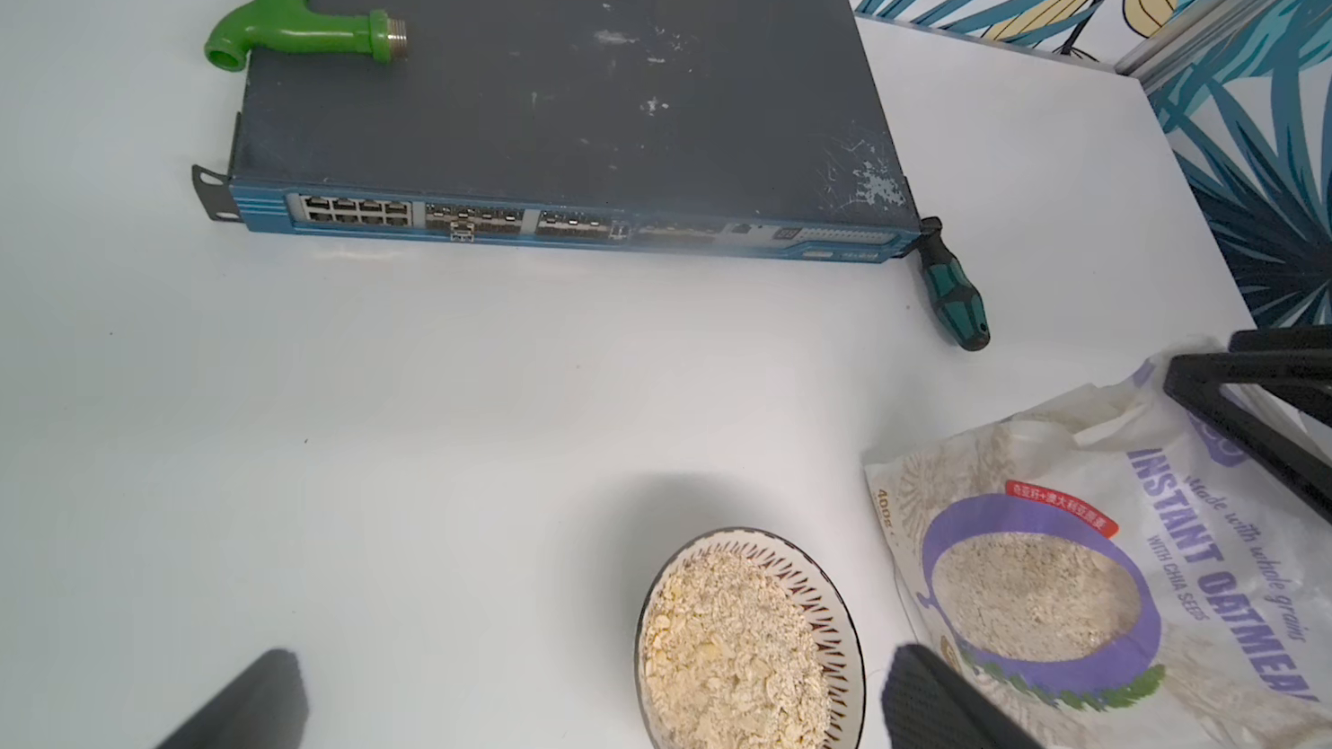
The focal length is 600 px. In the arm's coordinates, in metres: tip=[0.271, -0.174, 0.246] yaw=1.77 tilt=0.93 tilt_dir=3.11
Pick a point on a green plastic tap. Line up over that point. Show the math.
Green plastic tap: pixel (273, 22)
Where the gripper would land: (454, 636)
Error right in the image ≈ -0.131 m
Error up in the image ≈ 0.290 m
Image right, in the arm's axes = (cos(yaw), sin(yaw)) = (cos(1.77), sin(1.77)) = (-0.198, 0.980)
Image up, in the arm's axes = (-sin(yaw), cos(yaw)) = (-0.980, -0.198)
Move = error right × image right + error up × image up = -0.131 × (-0.198, 0.980) + 0.290 × (-0.980, -0.198) = (-0.258, -0.186) m
Goal = tip + move = (0.271, -0.174) + (-0.258, -0.186) = (0.013, -0.360) m
Distance to move = √((-0.258)² + (-0.186)²) = 0.318 m
Already lined up (within 0.02 m)? 0.318 ≥ 0.02, so no
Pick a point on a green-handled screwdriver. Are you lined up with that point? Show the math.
Green-handled screwdriver: pixel (956, 299)
Where the gripper would land: (454, 636)
Error right in the image ≈ 0.337 m
Error up in the image ≈ 0.206 m
Image right, in the arm's axes = (cos(yaw), sin(yaw)) = (cos(1.77), sin(1.77)) = (-0.198, 0.980)
Image up, in the arm's axes = (-sin(yaw), cos(yaw)) = (-0.980, -0.198)
Move = error right × image right + error up × image up = 0.337 × (-0.198, 0.980) + 0.206 × (-0.980, -0.198) = (-0.269, 0.289) m
Goal = tip + move = (0.271, -0.174) + (-0.269, 0.289) = (0.002, 0.115) m
Distance to move = √((-0.269)² + 0.289²) = 0.395 m
Lined up (within 0.02 m)? 0.395 ≥ 0.02, so no
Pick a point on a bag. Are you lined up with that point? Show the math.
Bag: pixel (1147, 603)
Where the gripper would land: (454, 636)
Error right in the image ≈ 0.277 m
Error up in the image ≈ 0.012 m
Image right, in the arm's axes = (cos(yaw), sin(yaw)) = (cos(1.77), sin(1.77)) = (-0.198, 0.980)
Image up, in the arm's axes = (-sin(yaw), cos(yaw)) = (-0.980, -0.198)
Move = error right × image right + error up × image up = 0.277 × (-0.198, 0.980) + 0.012 × (-0.980, -0.198) = (-0.067, 0.269) m
Goal = tip + move = (0.271, -0.174) + (-0.067, 0.269) = (0.204, 0.095) m
Distance to move = √((-0.067)² + 0.269²) = 0.277 m
Lined up (within 0.02 m)? 0.277 ≥ 0.02, so no
